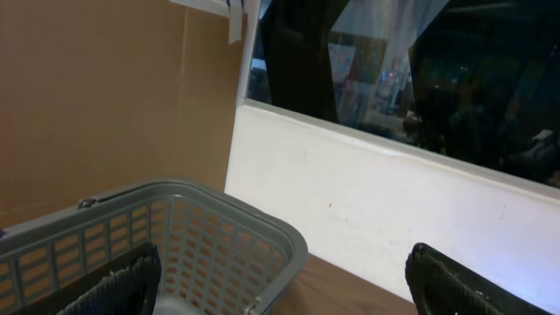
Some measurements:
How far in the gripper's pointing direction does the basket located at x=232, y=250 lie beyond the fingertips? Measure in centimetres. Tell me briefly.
Approximately 28.6 cm.
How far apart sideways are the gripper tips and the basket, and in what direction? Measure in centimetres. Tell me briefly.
It's 8.3 cm left.
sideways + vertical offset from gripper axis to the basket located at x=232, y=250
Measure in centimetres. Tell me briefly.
Move 8.3 cm left and 27.5 cm down.
